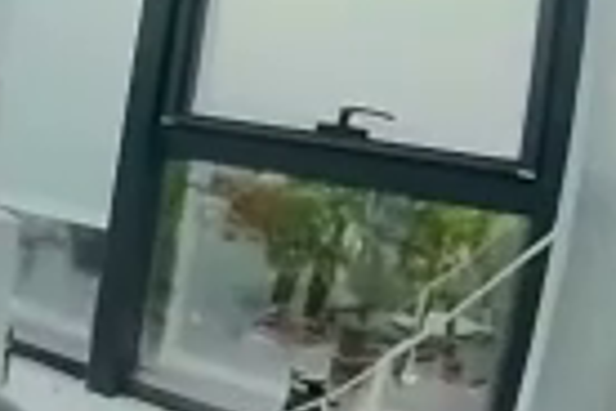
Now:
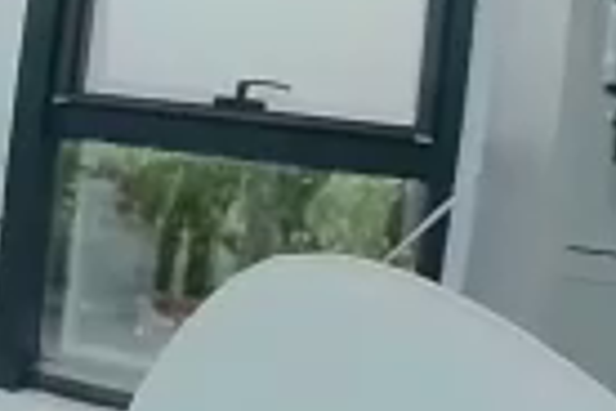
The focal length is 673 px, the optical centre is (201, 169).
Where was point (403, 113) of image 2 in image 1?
[508, 146]
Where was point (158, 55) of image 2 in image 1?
[263, 80]
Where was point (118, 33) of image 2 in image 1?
[224, 58]
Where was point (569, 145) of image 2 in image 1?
out of view
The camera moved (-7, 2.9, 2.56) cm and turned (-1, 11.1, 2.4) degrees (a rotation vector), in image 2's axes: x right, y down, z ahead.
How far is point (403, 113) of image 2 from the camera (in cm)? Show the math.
Same point in image 1: (508, 146)
Lens distortion: too large to triangulate
Depth by eye ≈ 143.7 cm
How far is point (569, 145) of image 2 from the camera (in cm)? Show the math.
Same point in image 1: out of view, so can't triangulate
Depth by eye ≈ 66.9 cm
